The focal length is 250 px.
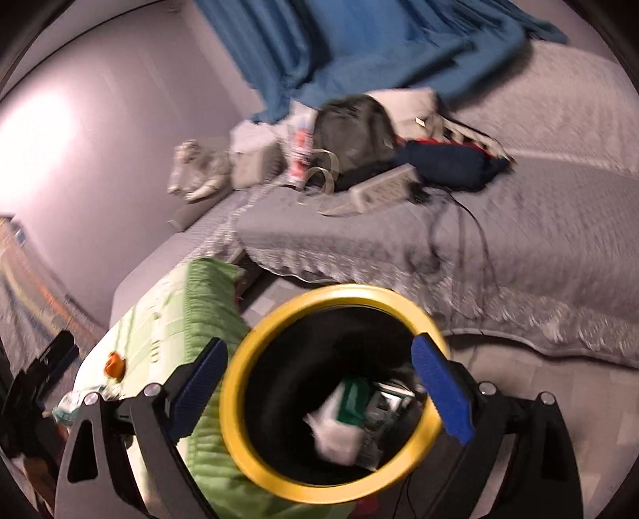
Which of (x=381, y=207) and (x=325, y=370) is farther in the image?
(x=381, y=207)

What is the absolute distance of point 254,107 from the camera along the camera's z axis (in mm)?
1840

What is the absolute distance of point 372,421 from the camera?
32.8cm

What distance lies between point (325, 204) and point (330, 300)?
1.856 feet

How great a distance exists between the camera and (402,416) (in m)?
0.32

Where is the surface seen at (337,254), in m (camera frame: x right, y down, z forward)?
(0.053, -0.051, 0.747)

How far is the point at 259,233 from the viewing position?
101.3cm

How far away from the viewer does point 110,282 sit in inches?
58.98

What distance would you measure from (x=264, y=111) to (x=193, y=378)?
186.6cm

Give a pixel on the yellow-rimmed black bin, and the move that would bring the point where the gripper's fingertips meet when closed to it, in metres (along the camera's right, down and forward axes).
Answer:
[255,454], offset (-0.074, 0.172, 0.086)

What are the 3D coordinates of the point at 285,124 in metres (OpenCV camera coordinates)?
(-0.218, -0.936, 1.355)

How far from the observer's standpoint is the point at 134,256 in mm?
1630

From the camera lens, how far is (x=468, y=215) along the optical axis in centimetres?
48.5

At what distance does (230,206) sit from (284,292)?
2.225 ft

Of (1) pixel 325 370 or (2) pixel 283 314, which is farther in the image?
(1) pixel 325 370

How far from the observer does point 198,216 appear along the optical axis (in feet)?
5.55

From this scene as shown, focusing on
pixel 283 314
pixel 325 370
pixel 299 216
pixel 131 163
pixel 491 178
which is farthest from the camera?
pixel 131 163

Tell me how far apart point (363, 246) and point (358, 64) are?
1.03 meters
